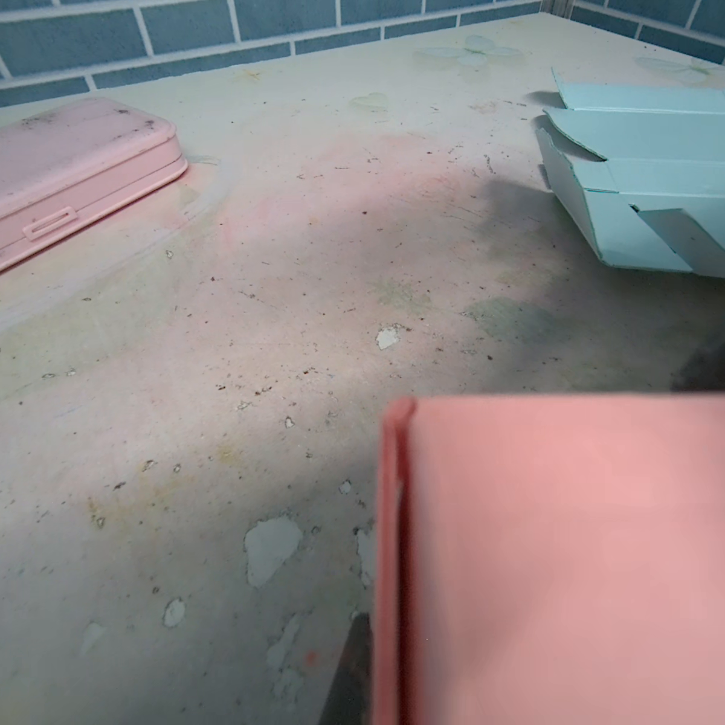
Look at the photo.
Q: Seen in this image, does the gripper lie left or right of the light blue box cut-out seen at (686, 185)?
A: Left
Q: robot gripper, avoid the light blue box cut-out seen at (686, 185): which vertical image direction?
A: Down
